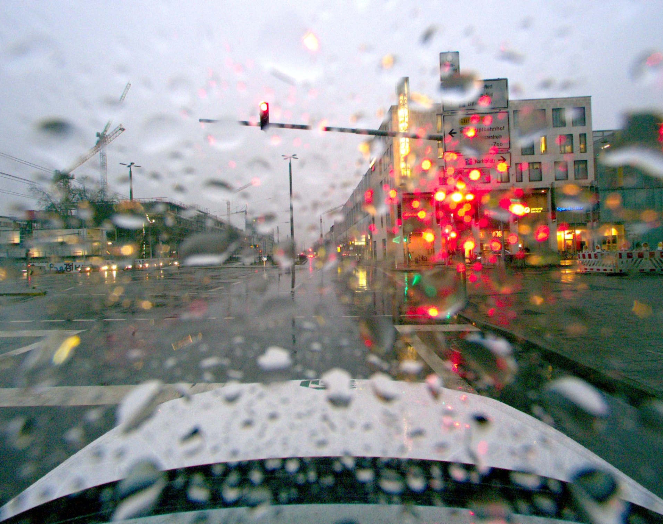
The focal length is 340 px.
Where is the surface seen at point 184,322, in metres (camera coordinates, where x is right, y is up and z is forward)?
(-3.26, -1.32, 7.43)

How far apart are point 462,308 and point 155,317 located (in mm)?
7596

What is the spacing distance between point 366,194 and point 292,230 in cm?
2772

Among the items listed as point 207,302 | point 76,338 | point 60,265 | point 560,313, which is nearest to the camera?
point 76,338

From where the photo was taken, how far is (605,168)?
158 ft

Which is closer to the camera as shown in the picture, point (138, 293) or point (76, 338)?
point (76, 338)

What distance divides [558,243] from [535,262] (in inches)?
1031

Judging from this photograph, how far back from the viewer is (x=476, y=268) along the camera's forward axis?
23.8 m

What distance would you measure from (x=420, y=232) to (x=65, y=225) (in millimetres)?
80583

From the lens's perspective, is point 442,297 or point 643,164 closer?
point 442,297

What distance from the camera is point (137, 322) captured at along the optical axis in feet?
24.6

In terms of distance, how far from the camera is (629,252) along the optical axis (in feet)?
50.0

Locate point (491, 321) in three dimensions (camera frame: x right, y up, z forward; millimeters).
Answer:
(3321, -1207, 7164)

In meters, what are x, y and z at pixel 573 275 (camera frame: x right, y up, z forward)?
(11.36, -0.63, 16.15)

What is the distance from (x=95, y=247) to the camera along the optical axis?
224 ft

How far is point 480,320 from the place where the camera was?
717 cm

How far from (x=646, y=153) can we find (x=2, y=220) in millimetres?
67755

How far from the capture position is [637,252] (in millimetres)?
15173

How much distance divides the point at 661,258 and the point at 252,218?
111 feet

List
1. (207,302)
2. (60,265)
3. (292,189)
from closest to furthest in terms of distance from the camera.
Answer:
(207,302) → (292,189) → (60,265)

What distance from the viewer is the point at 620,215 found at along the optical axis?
1548 cm

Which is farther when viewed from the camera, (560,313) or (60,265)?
(60,265)

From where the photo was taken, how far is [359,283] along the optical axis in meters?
57.1
